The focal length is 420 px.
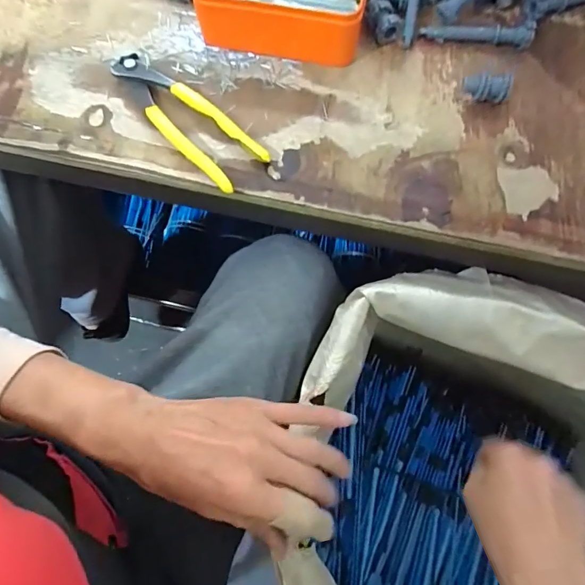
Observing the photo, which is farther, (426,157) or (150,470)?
(426,157)

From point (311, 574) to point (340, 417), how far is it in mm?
132

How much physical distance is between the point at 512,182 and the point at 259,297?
234mm

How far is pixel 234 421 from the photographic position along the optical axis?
0.935ft

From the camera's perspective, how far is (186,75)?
1.249 feet

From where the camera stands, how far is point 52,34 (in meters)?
0.396

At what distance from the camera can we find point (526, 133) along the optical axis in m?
0.353

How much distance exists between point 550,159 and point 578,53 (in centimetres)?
11.9

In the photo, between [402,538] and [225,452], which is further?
[402,538]

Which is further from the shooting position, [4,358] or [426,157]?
[426,157]

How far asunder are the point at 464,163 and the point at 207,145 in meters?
0.215

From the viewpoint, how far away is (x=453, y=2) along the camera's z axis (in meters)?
0.372

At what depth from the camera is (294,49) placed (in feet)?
1.215

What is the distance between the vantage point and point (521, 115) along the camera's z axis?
0.358m

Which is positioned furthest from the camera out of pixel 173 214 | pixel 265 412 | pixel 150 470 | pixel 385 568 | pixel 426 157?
pixel 173 214

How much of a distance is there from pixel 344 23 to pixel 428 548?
56.6 centimetres

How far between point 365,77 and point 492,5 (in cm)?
13.8

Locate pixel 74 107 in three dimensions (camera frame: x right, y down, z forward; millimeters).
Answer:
(-194, -164, 373)

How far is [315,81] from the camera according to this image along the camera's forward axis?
0.376 metres

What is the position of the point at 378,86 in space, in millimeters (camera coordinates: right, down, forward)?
(76, -182, 373)

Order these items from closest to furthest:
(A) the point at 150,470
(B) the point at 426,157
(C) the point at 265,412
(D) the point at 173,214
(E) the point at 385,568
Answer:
(A) the point at 150,470, (C) the point at 265,412, (B) the point at 426,157, (E) the point at 385,568, (D) the point at 173,214

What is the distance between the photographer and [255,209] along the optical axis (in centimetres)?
36.7

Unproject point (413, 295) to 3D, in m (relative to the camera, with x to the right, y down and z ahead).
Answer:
(0.100, 0.003, 0.347)
